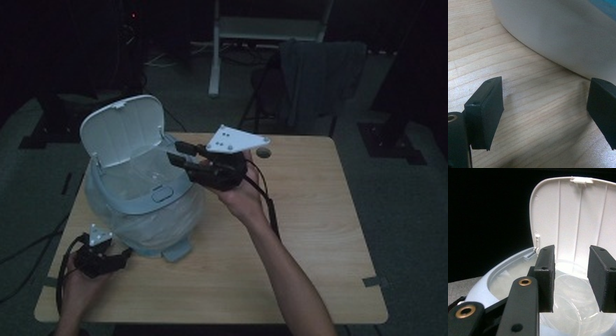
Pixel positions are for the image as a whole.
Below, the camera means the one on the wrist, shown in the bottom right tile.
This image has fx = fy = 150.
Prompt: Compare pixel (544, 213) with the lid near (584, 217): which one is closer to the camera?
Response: lid near (584, 217)

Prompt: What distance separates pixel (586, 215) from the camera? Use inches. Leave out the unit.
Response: 8.0

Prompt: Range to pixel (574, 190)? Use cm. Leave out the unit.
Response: 19.9

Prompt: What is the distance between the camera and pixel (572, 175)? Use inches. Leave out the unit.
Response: 40.2

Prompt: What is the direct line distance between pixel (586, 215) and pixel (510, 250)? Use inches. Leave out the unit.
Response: 43.1

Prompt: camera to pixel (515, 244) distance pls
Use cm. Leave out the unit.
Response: 125.1

